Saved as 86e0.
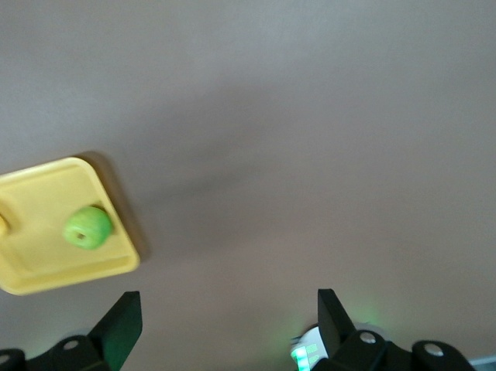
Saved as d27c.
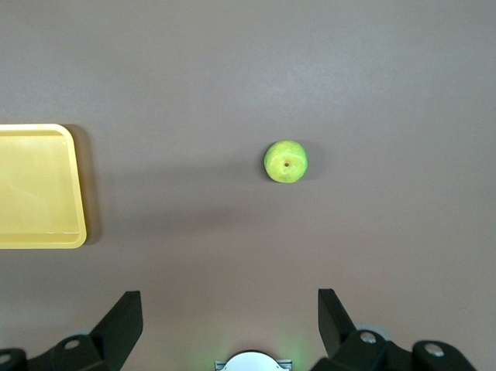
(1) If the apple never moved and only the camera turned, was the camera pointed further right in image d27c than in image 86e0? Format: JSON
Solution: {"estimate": "no"}
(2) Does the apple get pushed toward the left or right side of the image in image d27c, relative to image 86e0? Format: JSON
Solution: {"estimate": "right"}
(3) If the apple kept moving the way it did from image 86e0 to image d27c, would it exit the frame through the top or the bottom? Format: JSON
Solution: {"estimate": "the top"}
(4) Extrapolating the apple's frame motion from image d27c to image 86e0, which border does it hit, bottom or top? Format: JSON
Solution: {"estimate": "bottom"}
